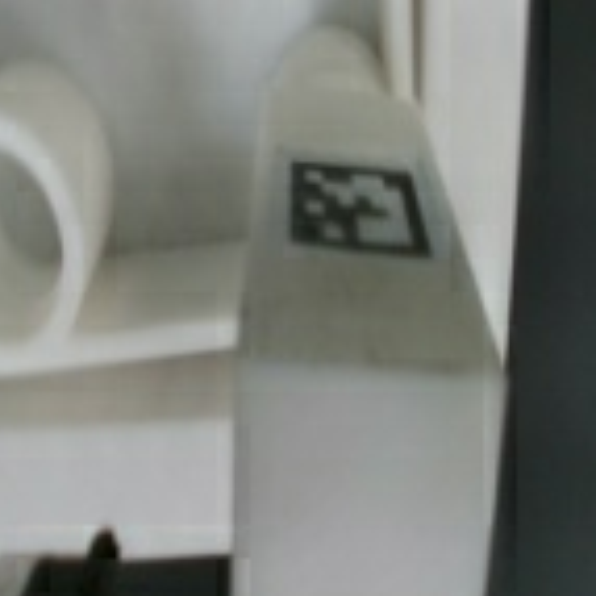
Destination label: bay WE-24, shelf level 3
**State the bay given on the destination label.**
The destination label gives bay WE-24.

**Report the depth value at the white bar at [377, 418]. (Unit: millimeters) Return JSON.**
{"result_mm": 77}

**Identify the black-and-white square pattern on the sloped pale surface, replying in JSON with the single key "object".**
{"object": "fiducial marker"}

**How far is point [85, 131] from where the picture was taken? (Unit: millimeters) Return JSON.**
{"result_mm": 153}

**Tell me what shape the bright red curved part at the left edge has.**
The curved part at the left edge is white rather than red, and it looks like a ring or loop.

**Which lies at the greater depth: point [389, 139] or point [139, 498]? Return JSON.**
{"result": "point [139, 498]"}

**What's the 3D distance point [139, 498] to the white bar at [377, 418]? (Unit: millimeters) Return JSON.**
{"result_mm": 95}

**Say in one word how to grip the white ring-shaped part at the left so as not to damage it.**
Gently

